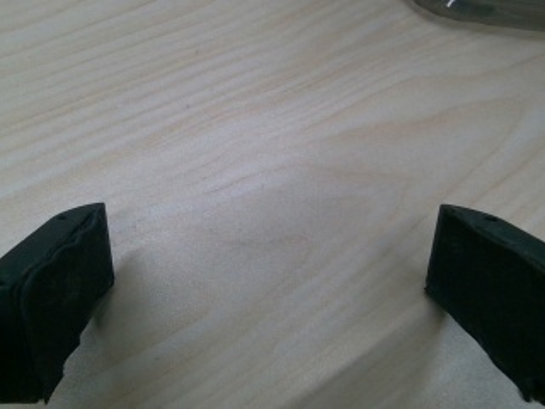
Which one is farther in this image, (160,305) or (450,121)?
(450,121)

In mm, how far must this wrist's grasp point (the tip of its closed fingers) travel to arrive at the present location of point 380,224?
33

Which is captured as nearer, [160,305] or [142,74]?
[160,305]

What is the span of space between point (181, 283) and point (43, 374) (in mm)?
43

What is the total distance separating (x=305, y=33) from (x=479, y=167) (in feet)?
0.268

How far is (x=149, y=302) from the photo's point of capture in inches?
3.83

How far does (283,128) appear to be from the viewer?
0.417ft

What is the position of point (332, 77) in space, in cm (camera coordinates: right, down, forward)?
(2.2, -4.7, 14.0)

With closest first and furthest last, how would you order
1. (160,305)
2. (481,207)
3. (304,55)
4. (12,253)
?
(12,253), (160,305), (481,207), (304,55)

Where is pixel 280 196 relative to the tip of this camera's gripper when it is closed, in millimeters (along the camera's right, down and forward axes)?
(3, -10, 1)

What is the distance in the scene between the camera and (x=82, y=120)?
122 millimetres

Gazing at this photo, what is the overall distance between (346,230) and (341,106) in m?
0.048

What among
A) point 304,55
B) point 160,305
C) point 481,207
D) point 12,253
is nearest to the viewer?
point 12,253

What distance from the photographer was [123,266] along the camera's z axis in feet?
0.332

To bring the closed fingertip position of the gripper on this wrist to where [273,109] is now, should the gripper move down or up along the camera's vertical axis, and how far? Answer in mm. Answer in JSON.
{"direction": "up", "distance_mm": 41}

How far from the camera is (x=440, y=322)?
102 mm

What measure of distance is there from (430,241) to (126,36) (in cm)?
13.3

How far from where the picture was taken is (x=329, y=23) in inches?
6.05

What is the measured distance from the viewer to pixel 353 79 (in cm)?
14.0

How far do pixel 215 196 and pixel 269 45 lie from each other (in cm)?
7.0

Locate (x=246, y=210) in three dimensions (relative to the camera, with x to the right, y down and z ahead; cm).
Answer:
(-0.8, 0.2, 11.2)

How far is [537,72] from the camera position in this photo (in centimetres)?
14.9

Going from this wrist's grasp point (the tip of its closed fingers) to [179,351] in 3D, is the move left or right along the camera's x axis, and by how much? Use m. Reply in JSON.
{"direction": "left", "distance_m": 0.023}

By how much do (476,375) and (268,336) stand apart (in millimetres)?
53

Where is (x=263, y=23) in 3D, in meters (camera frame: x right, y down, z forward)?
(-0.004, -0.074, 0.151)

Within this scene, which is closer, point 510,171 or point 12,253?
point 12,253

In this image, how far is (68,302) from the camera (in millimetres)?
69
